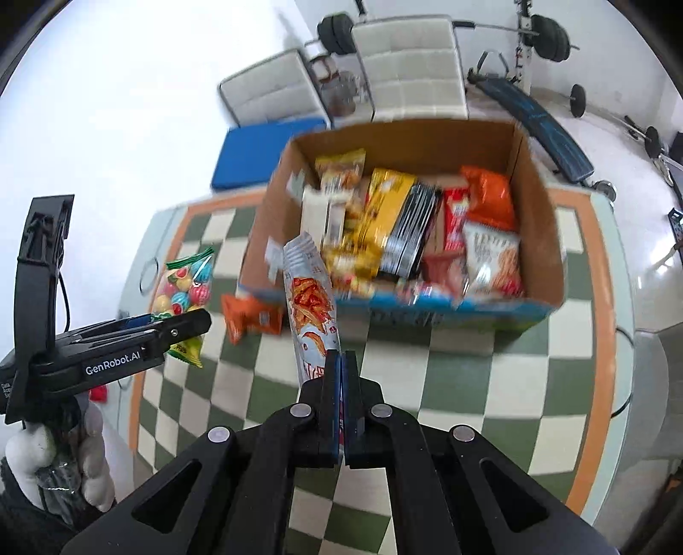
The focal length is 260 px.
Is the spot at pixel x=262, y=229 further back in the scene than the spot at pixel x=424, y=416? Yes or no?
yes

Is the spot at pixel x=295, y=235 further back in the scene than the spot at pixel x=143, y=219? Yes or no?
no

